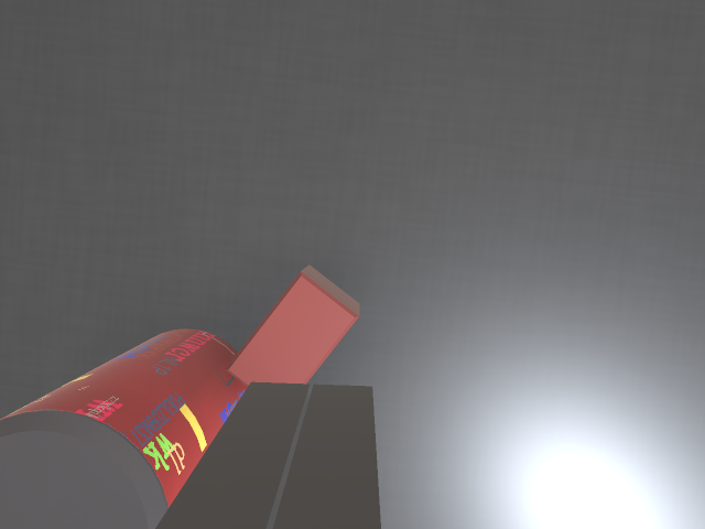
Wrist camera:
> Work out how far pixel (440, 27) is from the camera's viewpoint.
24.7 cm
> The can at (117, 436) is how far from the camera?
14.2 cm
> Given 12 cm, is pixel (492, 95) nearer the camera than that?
no
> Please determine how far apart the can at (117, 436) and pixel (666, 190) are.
25.7 cm
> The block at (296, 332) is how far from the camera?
22.0 cm
